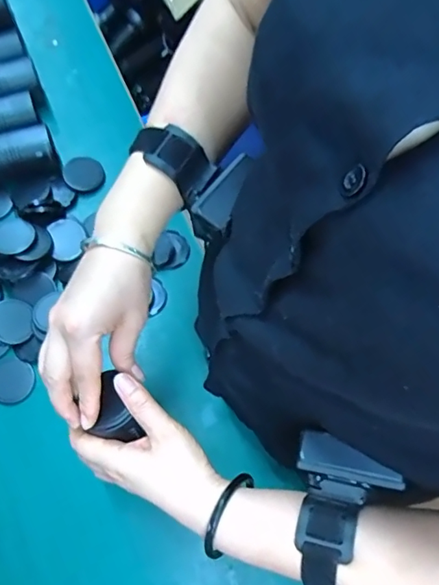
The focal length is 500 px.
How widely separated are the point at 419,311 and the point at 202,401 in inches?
15.82

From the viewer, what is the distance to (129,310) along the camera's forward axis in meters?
0.352

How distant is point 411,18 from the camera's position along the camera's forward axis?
0.600ft

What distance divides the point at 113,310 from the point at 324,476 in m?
0.183

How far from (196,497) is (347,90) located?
0.885ft

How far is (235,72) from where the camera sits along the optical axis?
374 millimetres

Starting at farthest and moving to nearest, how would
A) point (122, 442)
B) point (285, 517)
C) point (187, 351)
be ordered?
1. point (187, 351)
2. point (122, 442)
3. point (285, 517)

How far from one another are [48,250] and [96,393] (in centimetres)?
27.5

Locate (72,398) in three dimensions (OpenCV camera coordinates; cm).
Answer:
(-10.9, 7.9, 36.0)

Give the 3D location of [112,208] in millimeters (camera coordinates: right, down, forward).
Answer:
(-81, -62, 372)

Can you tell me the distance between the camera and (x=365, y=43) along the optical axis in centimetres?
19.1

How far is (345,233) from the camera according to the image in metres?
0.200

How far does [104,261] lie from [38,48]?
20.72 inches

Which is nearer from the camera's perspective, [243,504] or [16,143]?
[243,504]

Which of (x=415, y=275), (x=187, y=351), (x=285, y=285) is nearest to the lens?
(x=415, y=275)

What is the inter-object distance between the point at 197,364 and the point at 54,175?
0.302m

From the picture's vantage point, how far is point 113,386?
362 mm

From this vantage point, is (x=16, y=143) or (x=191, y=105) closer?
(x=191, y=105)

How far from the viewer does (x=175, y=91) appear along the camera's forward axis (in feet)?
1.263

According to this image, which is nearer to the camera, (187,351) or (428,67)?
(428,67)

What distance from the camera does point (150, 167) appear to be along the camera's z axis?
0.365m

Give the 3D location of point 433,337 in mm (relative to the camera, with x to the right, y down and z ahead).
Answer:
(71, 16, 170)

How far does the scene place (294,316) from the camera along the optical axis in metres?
0.254
